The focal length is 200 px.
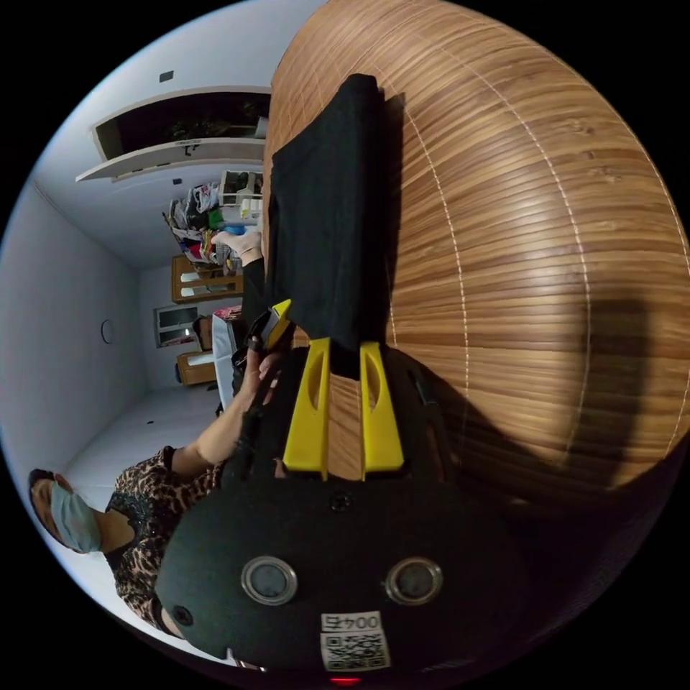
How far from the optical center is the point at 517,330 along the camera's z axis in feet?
0.279

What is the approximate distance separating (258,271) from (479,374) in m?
0.862

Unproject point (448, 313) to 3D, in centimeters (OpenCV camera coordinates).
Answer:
(6.7, -2.4, 12.2)

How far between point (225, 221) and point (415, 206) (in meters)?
3.130

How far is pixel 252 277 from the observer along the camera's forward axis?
0.747 meters

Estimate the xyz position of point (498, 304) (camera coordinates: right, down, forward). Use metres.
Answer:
(0.084, -0.026, 0.092)

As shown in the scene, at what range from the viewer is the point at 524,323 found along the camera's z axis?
0.266 feet

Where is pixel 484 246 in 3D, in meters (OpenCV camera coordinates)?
(0.078, -0.059, 0.090)

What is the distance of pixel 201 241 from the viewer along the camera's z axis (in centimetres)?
229.3

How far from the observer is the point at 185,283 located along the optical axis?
3711 millimetres

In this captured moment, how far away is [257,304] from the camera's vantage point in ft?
2.266

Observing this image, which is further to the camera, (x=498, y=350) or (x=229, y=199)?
(x=229, y=199)

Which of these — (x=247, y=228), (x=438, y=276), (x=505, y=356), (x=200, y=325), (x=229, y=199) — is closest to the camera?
(x=505, y=356)

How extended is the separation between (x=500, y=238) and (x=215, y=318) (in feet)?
6.442

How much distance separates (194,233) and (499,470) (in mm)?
3653

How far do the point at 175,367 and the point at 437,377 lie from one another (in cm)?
618.7

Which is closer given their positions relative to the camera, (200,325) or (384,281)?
(384,281)

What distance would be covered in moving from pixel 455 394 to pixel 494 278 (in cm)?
8.0

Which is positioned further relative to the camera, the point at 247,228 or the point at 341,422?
the point at 247,228

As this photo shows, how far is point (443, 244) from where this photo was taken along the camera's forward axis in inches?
4.41

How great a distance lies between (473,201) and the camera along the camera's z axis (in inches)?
3.36

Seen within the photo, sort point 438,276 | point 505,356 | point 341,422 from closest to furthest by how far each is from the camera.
1. point 505,356
2. point 438,276
3. point 341,422

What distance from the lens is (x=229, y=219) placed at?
2140mm
